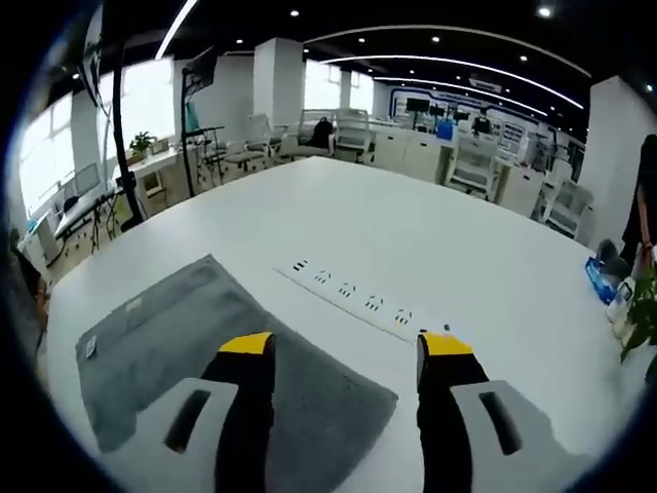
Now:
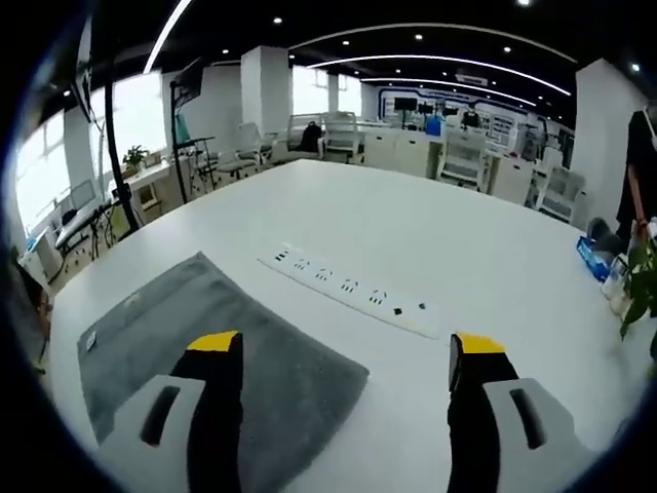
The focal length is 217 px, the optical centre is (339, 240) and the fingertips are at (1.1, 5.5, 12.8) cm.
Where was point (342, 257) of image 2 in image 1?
[354, 266]
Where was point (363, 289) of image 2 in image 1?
[389, 307]
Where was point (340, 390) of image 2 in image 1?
[368, 415]
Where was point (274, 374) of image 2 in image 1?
[298, 397]
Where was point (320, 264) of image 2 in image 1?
[342, 277]
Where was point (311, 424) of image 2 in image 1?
[337, 448]
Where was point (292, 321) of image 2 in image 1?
[314, 342]
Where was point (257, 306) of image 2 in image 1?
[276, 323]
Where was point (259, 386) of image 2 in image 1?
[282, 411]
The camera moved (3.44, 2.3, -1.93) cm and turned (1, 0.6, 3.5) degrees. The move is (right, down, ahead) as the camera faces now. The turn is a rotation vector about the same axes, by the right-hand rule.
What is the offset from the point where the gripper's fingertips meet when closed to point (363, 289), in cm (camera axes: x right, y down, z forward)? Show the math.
Match in image 1: (389, 307)
Lens distortion: too large to triangulate
Depth ≈ 28.9 cm
Right of the camera ≈ 3.3 cm
Down from the camera ≈ 6.7 cm
From the fingertips = (right, down, depth) - fingertips = (3.3, 6.7, 28.9) - (1.1, 5.5, 12.8) = (2.2, 1.2, 16.1) cm
Would closing now pinch that exact spot? no
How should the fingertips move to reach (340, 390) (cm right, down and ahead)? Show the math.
Match in image 1: (368, 415)
Lens distortion: too large to triangulate
Depth ≈ 17.1 cm
Right of the camera ≈ 0.1 cm
Down from the camera ≈ 14.4 cm
From the fingertips = (right, down, depth) - fingertips = (0.1, 14.4, 17.1) - (1.1, 5.5, 12.8) = (-1.0, 8.9, 4.3) cm
Would closing now pinch that exact spot? no
